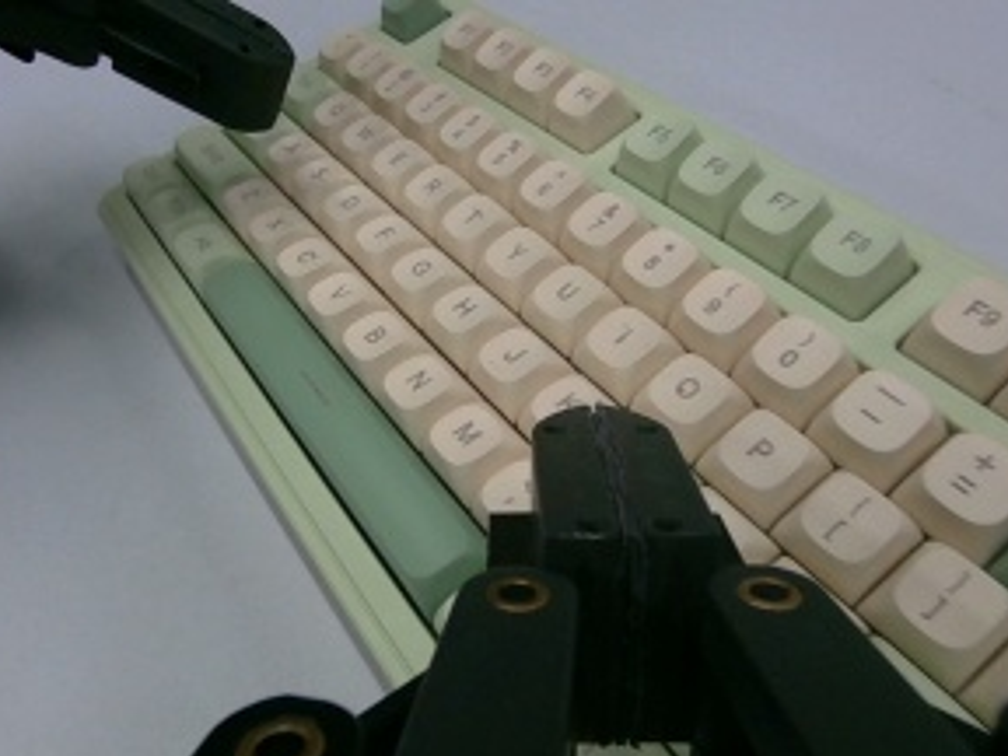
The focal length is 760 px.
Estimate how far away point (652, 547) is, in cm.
7.3
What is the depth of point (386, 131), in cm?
22.0
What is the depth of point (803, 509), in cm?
13.0
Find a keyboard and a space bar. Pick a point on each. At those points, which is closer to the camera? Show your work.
Keyboard: at (495, 246), depth ≈ 18.2 cm
Space bar: at (418, 526), depth ≈ 14.5 cm
Compare the depths: 14.5 < 18.2
Closer: space bar
